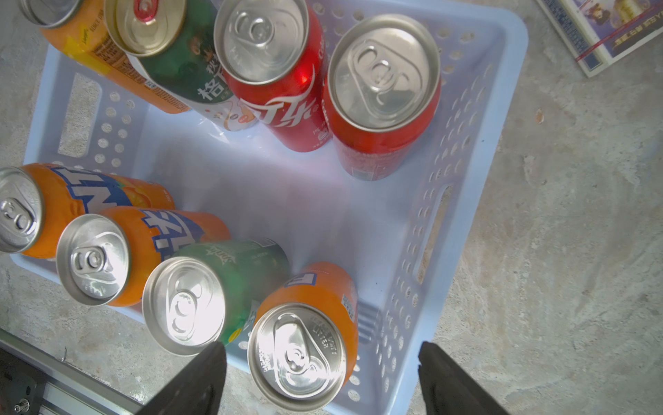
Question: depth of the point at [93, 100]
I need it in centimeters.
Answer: Roughly 28.6cm.

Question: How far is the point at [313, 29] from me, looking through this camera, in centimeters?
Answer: Roughly 12.8cm.

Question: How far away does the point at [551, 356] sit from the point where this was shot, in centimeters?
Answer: Roughly 20.6cm.

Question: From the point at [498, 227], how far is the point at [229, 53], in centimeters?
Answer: Roughly 24.7cm.

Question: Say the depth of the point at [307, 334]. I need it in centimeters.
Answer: Roughly 12.0cm.

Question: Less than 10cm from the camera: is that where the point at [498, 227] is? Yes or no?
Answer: No.

